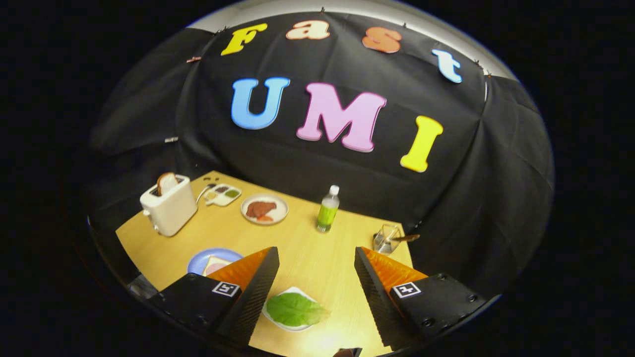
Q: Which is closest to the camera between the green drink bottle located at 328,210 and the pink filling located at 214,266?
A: The pink filling.
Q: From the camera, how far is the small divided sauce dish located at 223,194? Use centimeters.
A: Roughly 69.4 cm from the viewpoint.
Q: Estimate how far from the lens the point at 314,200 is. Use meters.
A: Around 0.869 m.
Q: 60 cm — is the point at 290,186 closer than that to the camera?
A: Nope.
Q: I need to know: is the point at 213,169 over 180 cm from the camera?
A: Nope.
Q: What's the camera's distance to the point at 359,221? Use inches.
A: The depth is 27.4 in.
